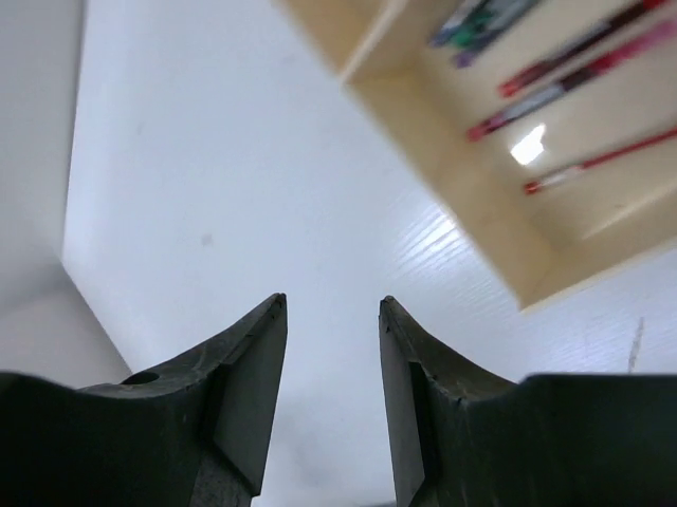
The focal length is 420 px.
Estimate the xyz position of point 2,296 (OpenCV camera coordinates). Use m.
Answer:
(-0.718, 0.095, 0.854)

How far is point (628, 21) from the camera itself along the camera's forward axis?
0.664ft

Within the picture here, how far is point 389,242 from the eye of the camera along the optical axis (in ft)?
1.141

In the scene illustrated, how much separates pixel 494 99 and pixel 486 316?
157 mm

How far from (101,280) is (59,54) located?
17.20 inches

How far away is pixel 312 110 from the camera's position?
348 mm

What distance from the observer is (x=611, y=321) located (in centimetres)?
26.3

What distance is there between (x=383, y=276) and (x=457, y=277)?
0.070 metres

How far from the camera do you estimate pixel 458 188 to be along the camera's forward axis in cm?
24.2

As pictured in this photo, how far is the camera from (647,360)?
0.848ft

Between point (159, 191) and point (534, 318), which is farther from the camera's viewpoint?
point (159, 191)

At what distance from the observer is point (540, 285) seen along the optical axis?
0.230 meters

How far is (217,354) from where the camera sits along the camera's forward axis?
90 millimetres

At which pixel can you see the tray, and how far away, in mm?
(455, 180), 244 mm

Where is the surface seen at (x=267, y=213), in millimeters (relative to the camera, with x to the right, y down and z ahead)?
(-84, -38, 431)

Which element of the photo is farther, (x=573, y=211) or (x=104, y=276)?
(x=104, y=276)

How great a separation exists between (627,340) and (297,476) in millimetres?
504

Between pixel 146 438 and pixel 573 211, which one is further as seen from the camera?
pixel 573 211
